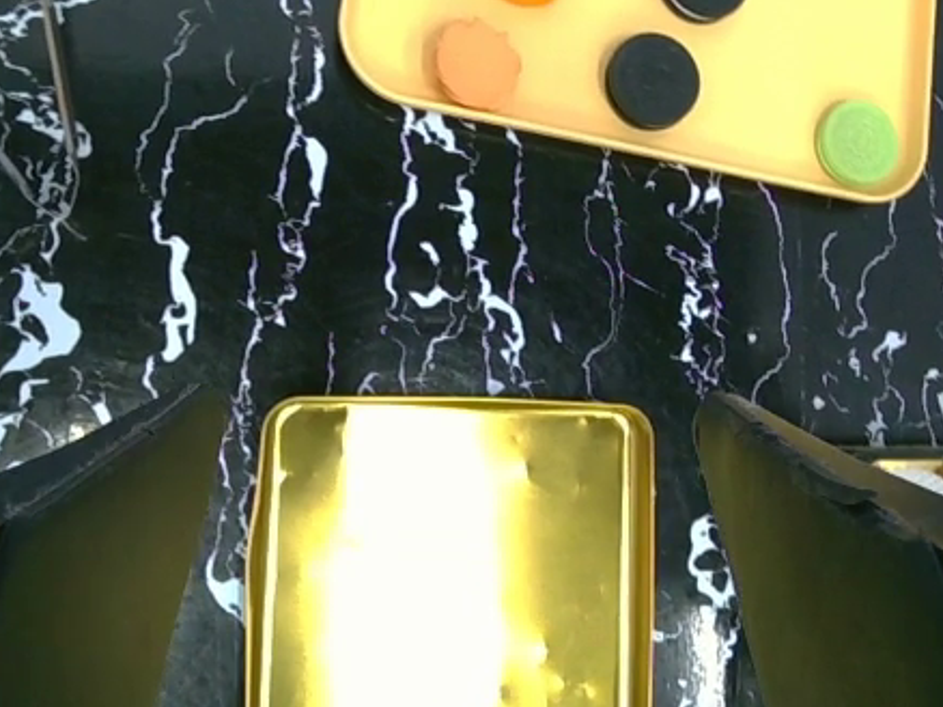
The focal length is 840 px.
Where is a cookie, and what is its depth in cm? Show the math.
Location: (653, 80)
Edge pixels: (652, 33), (652, 130)
Size in pixels = 130 − 33 = 97 px
Physical size ≈ 4.7 cm
Distance from the camera = focal length × physical size / size in pixels = 840 × 4.7 / 97 = 40.7 cm
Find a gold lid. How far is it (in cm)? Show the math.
Location: (453, 604)
Edge pixels: (248, 607), (653, 607)
Size in pixels = 653 − 248 = 405 px
Physical size ≈ 18.2 cm
Distance from the camera = focal length × physical size / size in pixels = 840 × 18.2 / 405 = 37.7 cm
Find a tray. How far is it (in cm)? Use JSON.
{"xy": [769, 44], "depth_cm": 43.2}
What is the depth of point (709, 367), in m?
0.410
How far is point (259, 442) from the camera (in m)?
0.357
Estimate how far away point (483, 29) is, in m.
0.380
